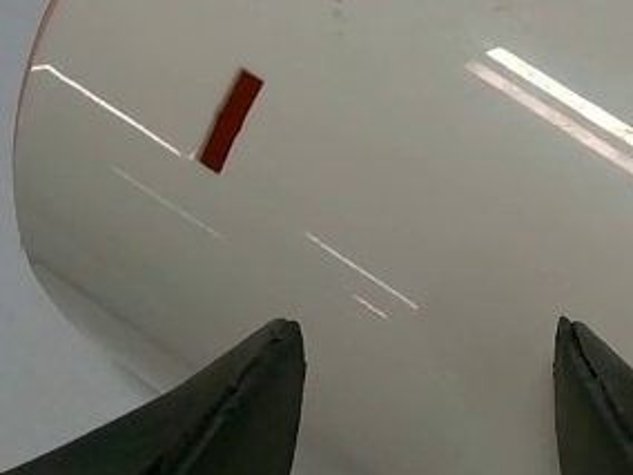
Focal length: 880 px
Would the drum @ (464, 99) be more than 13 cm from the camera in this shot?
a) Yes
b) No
a
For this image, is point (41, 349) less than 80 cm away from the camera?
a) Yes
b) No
a
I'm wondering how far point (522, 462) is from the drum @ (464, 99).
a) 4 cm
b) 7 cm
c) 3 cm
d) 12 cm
b
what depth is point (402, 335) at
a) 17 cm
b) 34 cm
a
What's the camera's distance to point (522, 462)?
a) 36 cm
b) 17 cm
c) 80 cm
b
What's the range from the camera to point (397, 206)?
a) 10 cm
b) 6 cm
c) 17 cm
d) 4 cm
c
